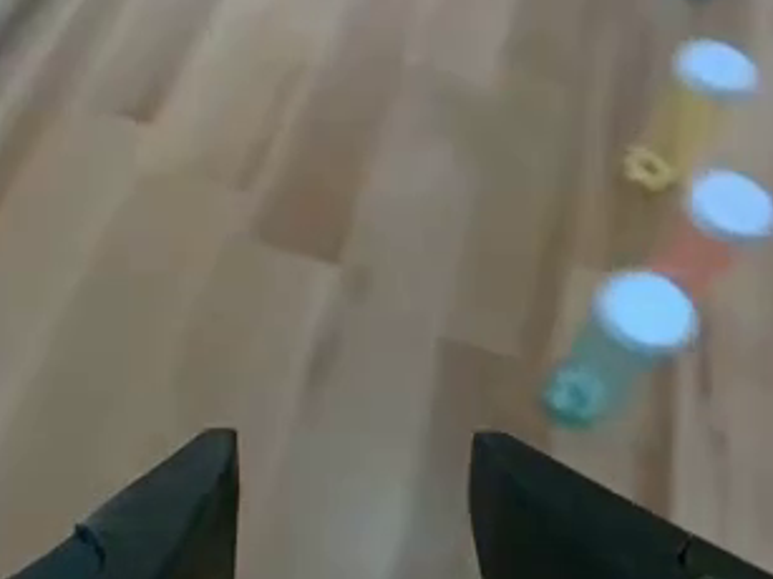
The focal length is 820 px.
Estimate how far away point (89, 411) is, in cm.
28.0
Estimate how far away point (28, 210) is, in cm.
31.9
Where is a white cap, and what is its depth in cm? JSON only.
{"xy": [645, 310], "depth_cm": 24.2}
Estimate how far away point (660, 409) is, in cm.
29.9
